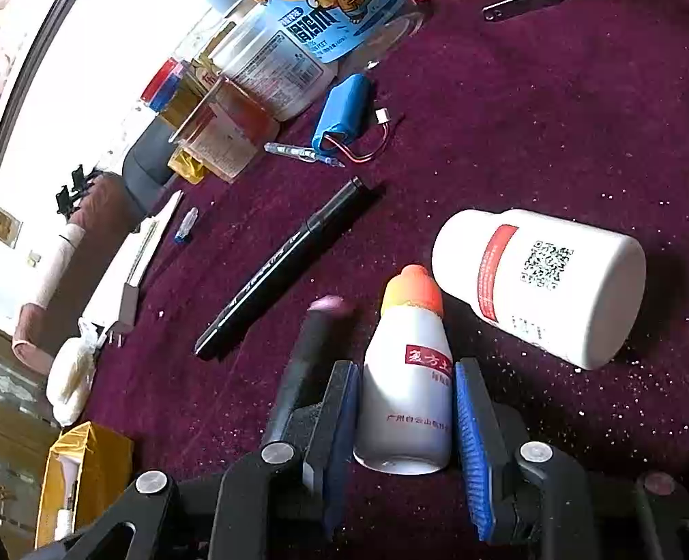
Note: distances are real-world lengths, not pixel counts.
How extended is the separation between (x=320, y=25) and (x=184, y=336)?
0.844ft

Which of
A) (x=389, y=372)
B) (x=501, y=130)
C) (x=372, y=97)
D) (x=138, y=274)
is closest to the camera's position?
(x=389, y=372)

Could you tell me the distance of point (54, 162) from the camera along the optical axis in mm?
1721

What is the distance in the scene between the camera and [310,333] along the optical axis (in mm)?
171

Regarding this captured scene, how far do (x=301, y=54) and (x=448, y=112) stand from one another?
7.86 inches

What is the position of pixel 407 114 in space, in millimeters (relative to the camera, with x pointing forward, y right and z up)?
(227, 35, 96)

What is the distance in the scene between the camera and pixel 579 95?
0.140 meters

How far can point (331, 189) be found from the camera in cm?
24.6

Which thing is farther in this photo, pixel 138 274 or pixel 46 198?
pixel 46 198

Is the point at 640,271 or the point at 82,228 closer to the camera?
the point at 640,271

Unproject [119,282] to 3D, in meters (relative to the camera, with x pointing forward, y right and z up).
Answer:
(0.598, -0.360, -0.005)

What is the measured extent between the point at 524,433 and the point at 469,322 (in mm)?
55

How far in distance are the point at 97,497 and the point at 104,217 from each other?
168.1 cm

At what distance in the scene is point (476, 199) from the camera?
156mm

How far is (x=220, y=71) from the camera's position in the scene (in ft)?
1.117

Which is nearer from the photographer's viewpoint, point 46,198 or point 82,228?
point 82,228

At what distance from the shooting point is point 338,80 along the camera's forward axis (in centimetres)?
32.9

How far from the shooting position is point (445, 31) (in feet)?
0.812

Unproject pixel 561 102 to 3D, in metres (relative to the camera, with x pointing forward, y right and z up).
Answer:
(0.146, 0.088, 0.074)

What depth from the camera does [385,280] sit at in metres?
0.171

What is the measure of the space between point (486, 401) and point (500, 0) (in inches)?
9.89

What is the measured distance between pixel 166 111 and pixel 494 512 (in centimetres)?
39.1

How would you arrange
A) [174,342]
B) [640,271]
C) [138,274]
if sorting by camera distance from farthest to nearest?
[138,274] > [174,342] > [640,271]
